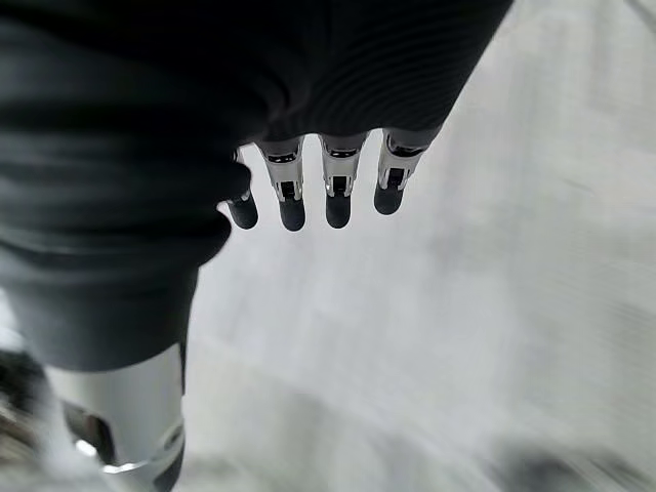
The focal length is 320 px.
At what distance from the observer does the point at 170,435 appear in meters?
0.09

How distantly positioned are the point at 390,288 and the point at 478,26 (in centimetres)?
59.4

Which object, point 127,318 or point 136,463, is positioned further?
point 136,463

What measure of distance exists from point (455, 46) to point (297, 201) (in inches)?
4.84

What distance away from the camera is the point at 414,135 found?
0.11 m

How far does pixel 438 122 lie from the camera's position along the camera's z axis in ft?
0.33

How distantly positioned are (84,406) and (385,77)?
91 millimetres

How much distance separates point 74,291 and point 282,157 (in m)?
0.10

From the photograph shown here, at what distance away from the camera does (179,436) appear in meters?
0.09

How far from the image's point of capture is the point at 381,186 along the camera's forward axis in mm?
173

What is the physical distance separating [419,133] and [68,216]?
9.8 centimetres

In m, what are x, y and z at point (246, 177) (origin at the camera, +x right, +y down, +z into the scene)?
(-0.013, -0.016, 0.063)

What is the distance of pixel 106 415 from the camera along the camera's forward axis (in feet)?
0.20

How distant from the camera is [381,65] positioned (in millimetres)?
67

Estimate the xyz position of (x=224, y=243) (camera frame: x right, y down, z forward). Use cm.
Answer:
(-1.8, -0.4, 6.8)

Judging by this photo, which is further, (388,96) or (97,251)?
(388,96)

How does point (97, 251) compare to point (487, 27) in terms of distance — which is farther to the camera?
point (487, 27)

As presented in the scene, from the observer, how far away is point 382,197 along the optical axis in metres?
0.18

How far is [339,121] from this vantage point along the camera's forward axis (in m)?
0.09

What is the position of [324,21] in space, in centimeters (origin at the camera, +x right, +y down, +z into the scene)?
(0.2, -4.1, 5.6)
